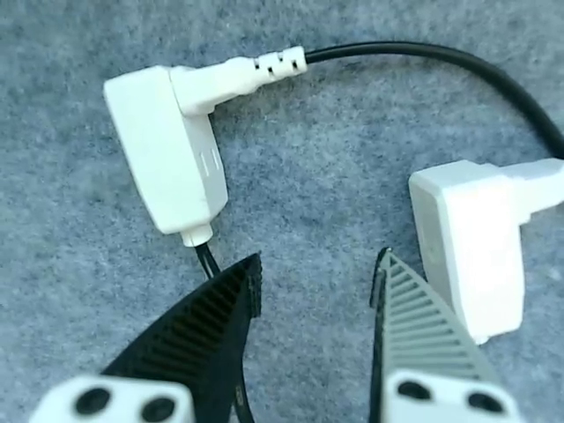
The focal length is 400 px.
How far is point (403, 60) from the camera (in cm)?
12.4
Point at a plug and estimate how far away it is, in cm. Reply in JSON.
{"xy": [159, 105], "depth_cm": 11.4}
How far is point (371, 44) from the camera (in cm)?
11.9
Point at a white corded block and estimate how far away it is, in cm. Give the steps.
Location: (471, 206)
Opposite edges: (486, 164), (489, 337)
Size in the image = √((489 − 486)² + (337 − 164)²) = 173 px
True size ≈ 5.2 cm
Depth = focal length × true size / size in the image = 400 × 5.2 / 173 = 12.0 cm
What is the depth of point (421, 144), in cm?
13.1
